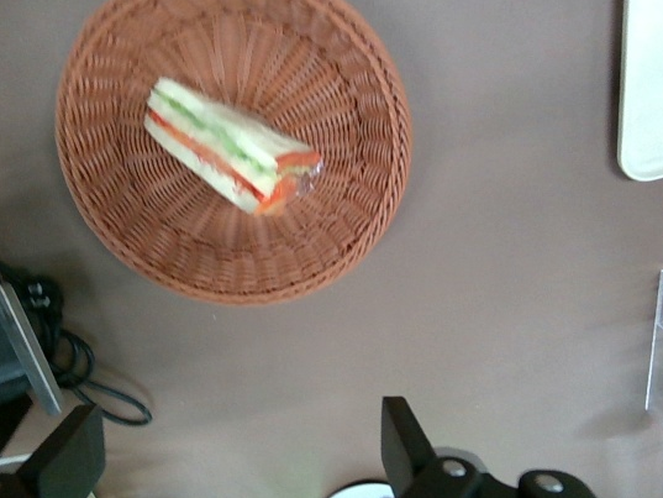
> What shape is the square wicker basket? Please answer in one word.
Round
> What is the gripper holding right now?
Nothing
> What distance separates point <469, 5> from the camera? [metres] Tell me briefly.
Approximately 0.406 m.
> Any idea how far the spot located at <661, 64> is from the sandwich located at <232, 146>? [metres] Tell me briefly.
About 0.388 m, straight-line.
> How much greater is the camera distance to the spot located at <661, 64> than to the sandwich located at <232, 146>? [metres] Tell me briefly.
My estimate is 0.060 m.
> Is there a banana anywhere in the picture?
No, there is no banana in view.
